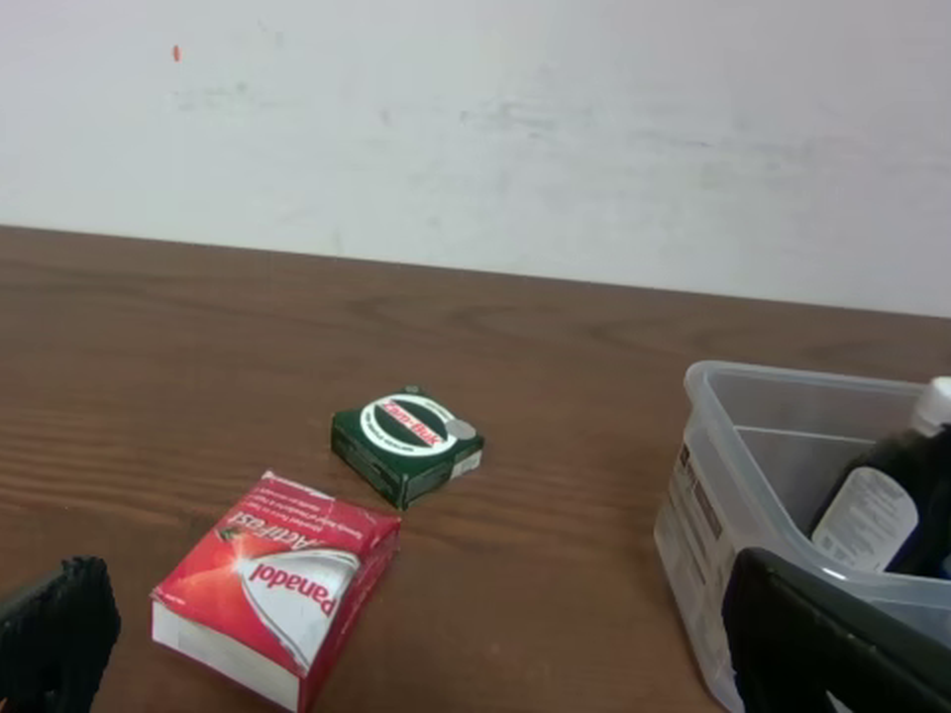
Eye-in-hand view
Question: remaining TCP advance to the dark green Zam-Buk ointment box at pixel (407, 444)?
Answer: 0.221 meters

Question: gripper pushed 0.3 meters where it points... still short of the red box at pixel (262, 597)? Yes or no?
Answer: no

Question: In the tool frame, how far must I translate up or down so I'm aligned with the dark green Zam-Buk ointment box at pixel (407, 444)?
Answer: down 0.122 meters

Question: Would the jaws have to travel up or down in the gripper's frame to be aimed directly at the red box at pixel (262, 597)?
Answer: down

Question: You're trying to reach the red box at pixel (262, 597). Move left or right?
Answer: left

